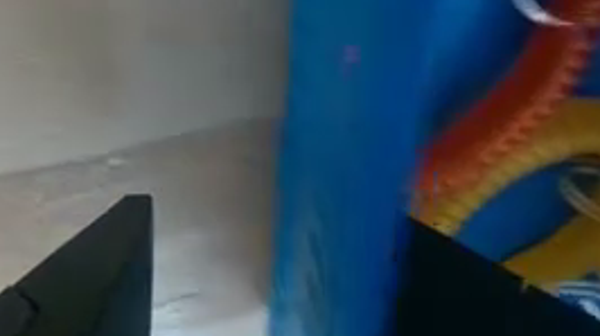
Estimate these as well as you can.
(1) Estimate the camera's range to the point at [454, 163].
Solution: The point at [454, 163] sits about 12.5 centimeters away.
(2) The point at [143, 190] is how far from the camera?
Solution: Maybe 13.3 centimeters.
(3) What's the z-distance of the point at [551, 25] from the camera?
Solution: Maybe 11.7 centimeters.
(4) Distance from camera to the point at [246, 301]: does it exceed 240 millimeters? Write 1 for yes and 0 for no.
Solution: 0
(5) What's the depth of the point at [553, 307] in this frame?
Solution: Maybe 7.5 centimeters.
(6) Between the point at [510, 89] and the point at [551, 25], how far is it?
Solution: Just about 1.1 centimeters.
